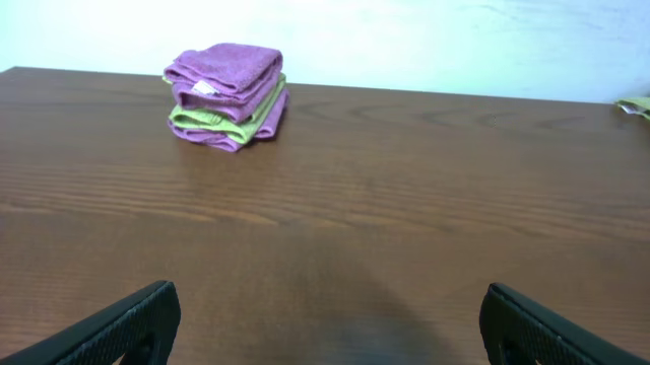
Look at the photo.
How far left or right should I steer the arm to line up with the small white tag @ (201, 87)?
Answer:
Left 5.6 inches.
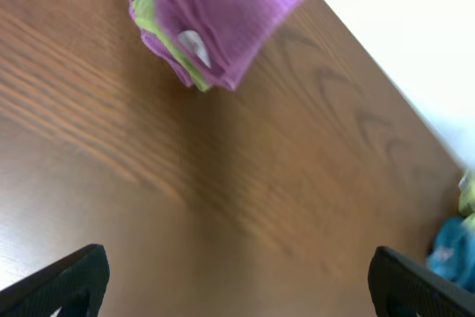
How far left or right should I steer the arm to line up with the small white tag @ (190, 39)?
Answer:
Left 1.5 inches.
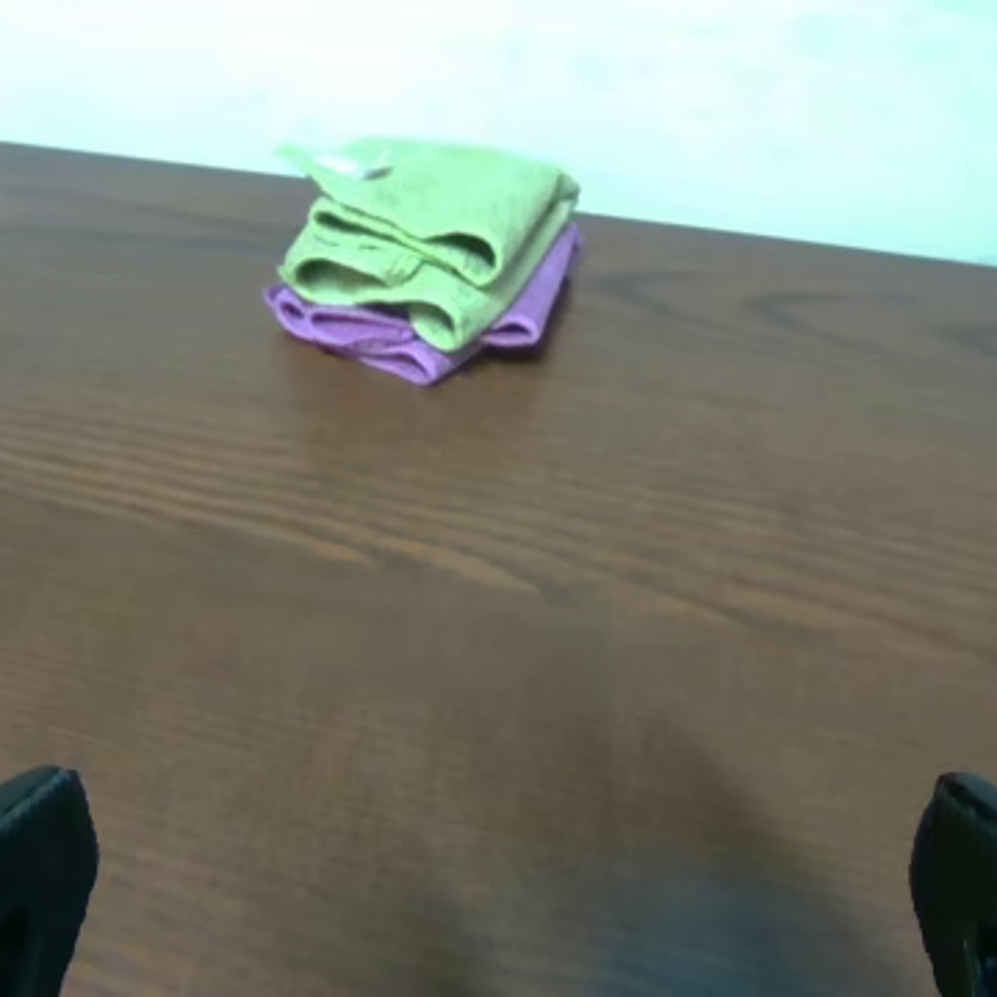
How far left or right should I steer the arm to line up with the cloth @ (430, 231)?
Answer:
Left 1.2 inches.
